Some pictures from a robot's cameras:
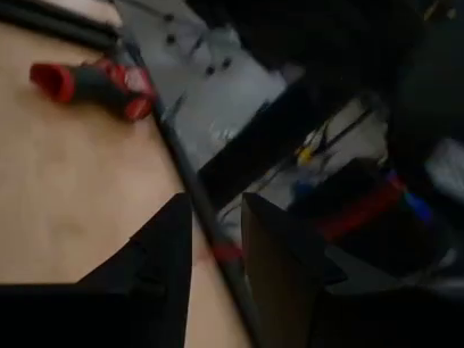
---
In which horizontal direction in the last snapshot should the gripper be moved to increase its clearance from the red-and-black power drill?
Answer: right
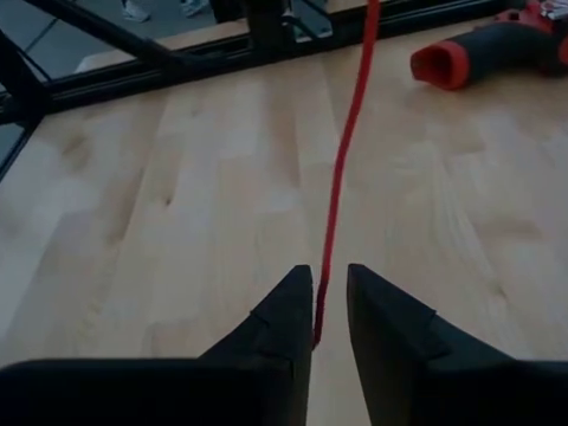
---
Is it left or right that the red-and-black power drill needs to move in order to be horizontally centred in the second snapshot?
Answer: left
